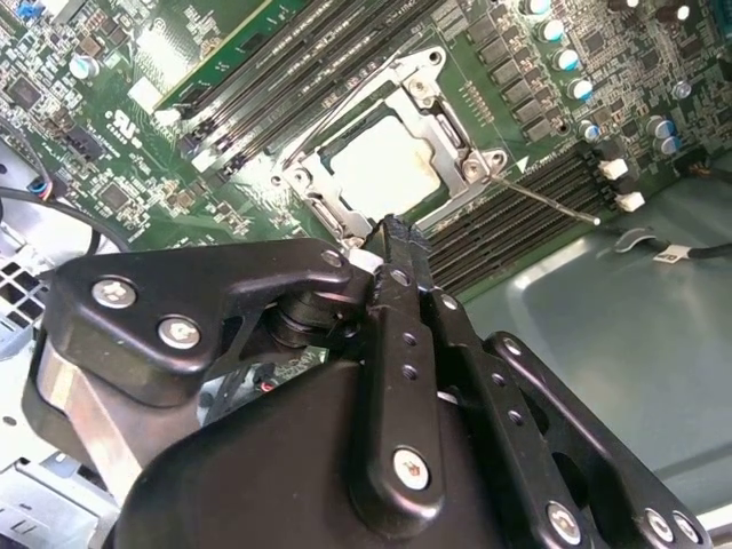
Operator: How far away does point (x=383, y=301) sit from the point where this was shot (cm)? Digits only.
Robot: 10.7
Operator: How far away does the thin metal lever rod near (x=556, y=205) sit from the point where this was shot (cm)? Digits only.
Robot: 22.5
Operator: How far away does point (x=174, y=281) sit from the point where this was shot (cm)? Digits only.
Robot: 7.8
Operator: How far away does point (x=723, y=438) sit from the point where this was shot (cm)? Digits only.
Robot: 13.5
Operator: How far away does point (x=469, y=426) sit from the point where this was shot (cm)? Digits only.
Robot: 8.6
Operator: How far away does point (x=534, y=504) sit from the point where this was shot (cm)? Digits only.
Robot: 6.5
